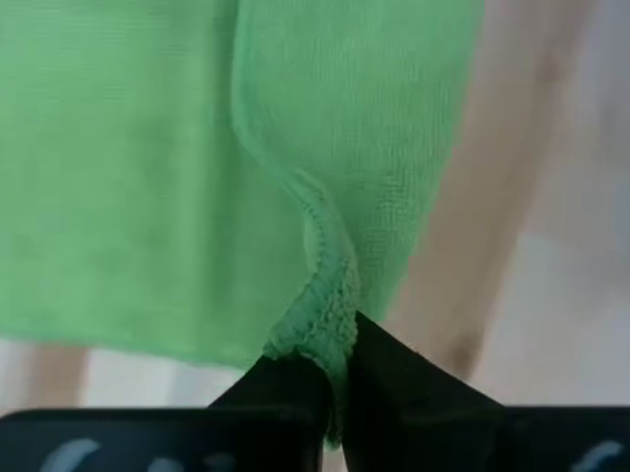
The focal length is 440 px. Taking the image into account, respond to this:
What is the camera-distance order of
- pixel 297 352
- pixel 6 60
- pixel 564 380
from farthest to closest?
pixel 564 380, pixel 6 60, pixel 297 352

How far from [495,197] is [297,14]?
0.111m

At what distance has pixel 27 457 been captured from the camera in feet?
0.110

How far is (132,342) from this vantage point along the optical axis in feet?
0.644

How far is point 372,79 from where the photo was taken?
179 mm

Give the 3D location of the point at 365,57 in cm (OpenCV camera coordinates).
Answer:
(2.0, -7.1, 17.8)

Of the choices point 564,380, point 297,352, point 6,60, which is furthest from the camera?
point 564,380

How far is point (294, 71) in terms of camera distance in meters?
0.177

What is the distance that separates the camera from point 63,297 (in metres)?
0.192

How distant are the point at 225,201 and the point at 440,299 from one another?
0.337 ft

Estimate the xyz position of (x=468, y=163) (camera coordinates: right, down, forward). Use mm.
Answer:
(64, -30, 190)

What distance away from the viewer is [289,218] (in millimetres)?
184

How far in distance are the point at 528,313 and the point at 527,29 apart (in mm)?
118

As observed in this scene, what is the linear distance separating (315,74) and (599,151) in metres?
0.121

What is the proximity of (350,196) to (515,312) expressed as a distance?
89mm

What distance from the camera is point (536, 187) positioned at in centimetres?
19.1

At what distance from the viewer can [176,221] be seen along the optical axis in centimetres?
18.4

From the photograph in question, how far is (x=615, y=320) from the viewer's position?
0.198 metres

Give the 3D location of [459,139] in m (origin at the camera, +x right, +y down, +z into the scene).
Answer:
(0.060, -0.040, 0.189)

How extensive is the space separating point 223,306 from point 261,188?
5.5 centimetres

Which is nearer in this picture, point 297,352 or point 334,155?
point 297,352

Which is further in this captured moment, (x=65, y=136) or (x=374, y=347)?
(x=65, y=136)

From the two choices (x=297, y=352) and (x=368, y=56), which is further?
(x=368, y=56)
